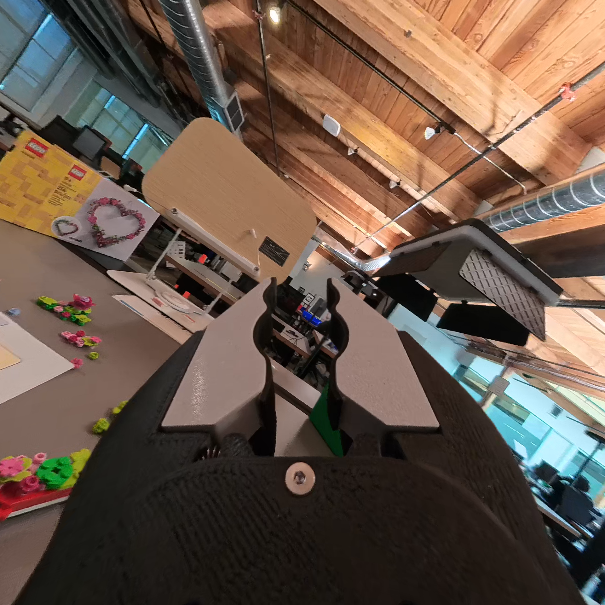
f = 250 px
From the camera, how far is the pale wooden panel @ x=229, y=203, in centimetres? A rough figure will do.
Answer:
55
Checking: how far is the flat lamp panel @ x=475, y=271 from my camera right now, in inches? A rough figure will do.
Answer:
15
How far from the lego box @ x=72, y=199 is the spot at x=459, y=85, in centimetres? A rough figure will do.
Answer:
286
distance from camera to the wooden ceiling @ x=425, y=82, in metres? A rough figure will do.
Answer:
2.15
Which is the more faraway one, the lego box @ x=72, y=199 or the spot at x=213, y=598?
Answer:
lego box @ x=72, y=199
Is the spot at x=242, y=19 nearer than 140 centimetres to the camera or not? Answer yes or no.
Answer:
No
